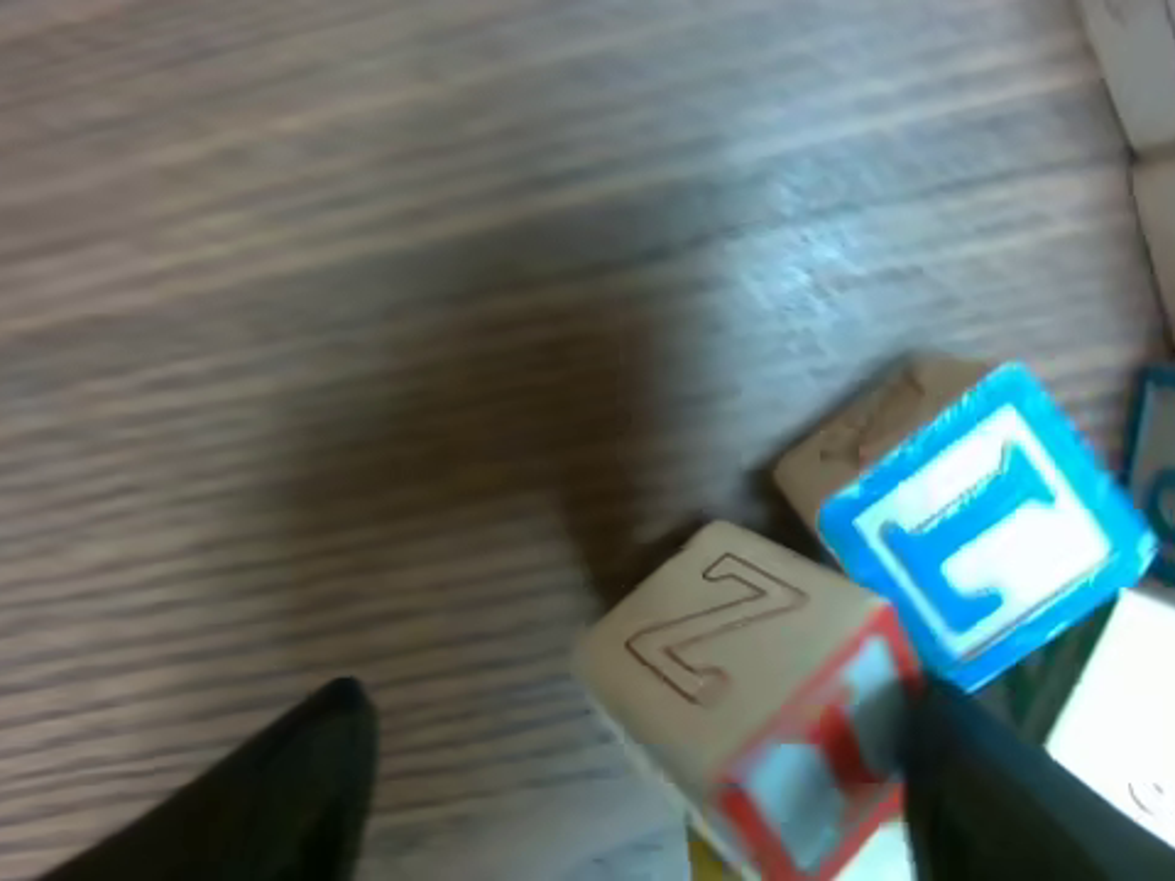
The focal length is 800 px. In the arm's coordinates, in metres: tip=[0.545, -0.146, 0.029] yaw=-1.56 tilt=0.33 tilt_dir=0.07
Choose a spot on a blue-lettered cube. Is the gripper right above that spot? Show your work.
Blue-lettered cube: pixel (987, 520)
Spot straight below the gripper: (619, 724)
Offset right in the image ≈ 0.041 m
Offset up in the image ≈ 0.027 m
Image right, in the arm's axes = (cos(yaw), sin(yaw)) = (cos(-1.56), sin(-1.56)) = (0.011, -1.000)
Image up, in the arm's axes = (-sin(yaw), cos(yaw)) = (1.000, 0.011)
Move = offset right × image right + offset up × image up = 0.041 × (0.011, -1.000) + 0.027 × (1.000, 0.011) = (0.027, -0.041) m
Goal = tip + move = (0.545, -0.146) + (0.027, -0.041) = (0.572, -0.187) m
Distance to move = √(0.027² + (-0.041)²) = 0.049 m
Lined up (within 0.02 m)? 0.049 ≥ 0.02, so no
